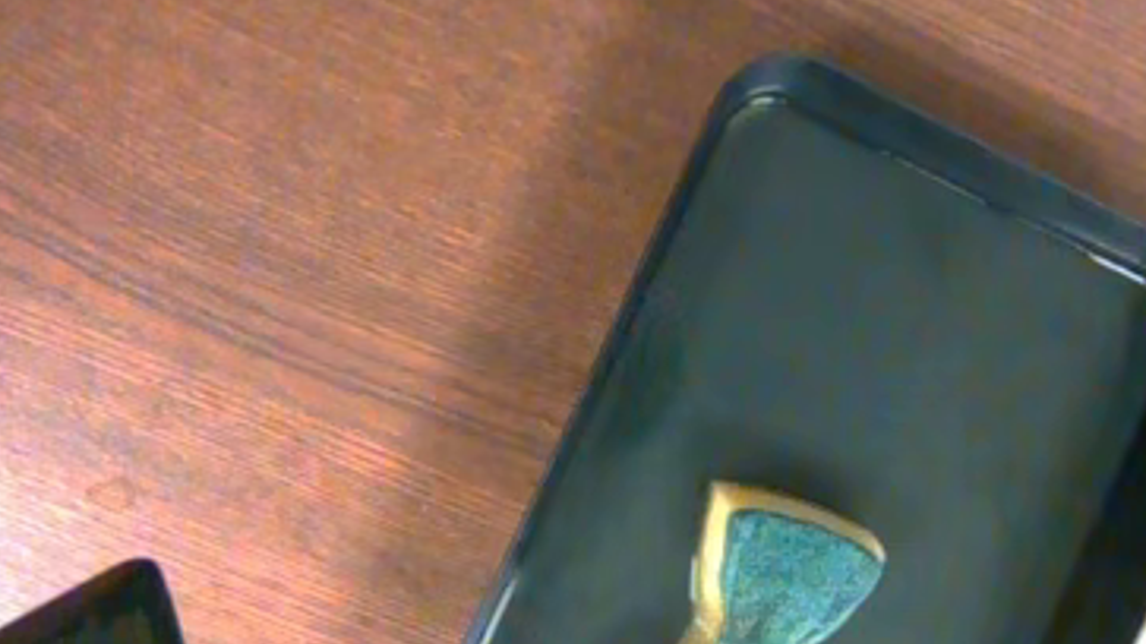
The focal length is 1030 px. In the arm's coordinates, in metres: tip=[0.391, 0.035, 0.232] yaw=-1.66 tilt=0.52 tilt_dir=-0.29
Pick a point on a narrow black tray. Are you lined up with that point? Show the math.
Narrow black tray: at (942, 310)
Where the gripper would land: (606, 391)
Gap right in the picture ≈ 0.112 m
Gap up in the picture ≈ 0.027 m
Picture right, in the arm's axes = (cos(yaw), sin(yaw)) = (cos(-1.66), sin(-1.66)) = (-0.089, -0.996)
Picture up, in the arm's axes = (-sin(yaw), cos(yaw)) = (0.996, -0.089)
Move = gap right × picture right + gap up × picture up = 0.112 × (-0.089, -0.996) + 0.027 × (0.996, -0.089) = (0.017, -0.114) m
Goal = tip + move = (0.391, 0.035) + (0.017, -0.114) = (0.408, -0.079) m
Distance to move = √(0.017² + (-0.114)²) = 0.115 m
Lined up (within 0.02 m)? 0.115 ≥ 0.02, so no
